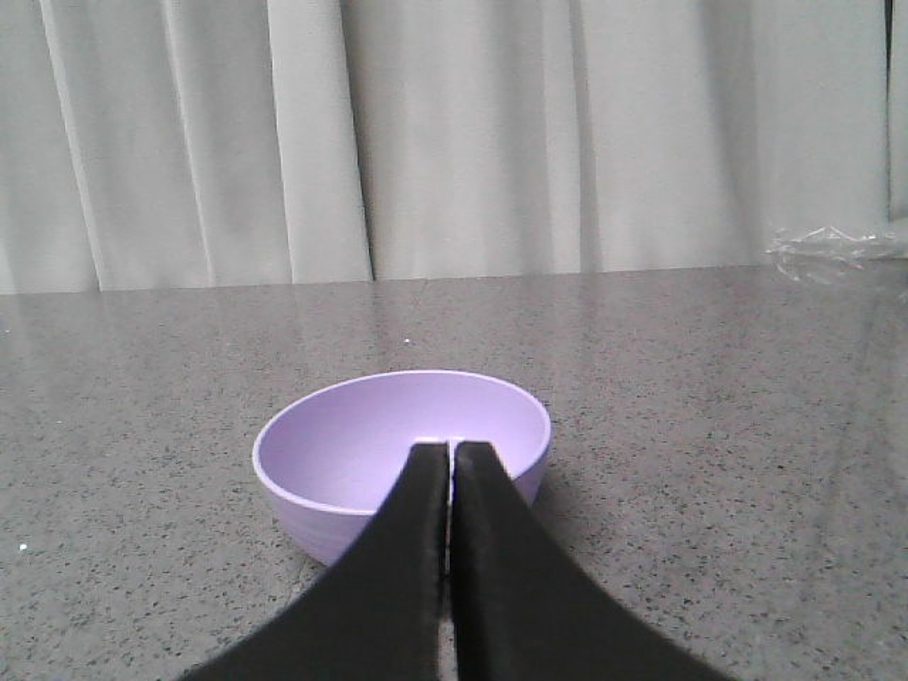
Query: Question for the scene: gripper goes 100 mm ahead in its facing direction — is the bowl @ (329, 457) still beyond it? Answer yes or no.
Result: yes
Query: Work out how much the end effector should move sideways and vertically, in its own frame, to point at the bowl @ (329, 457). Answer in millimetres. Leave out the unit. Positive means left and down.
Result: [58, 121]
